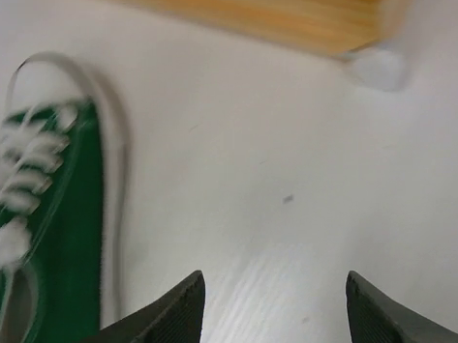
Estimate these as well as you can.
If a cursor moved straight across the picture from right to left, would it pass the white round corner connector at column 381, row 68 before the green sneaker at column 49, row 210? Yes.
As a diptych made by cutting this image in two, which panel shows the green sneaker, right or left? Left.
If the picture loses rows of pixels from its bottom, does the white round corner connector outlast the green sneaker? Yes.
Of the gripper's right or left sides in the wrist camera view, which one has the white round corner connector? Right.
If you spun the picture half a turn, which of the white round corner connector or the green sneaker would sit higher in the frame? The green sneaker.
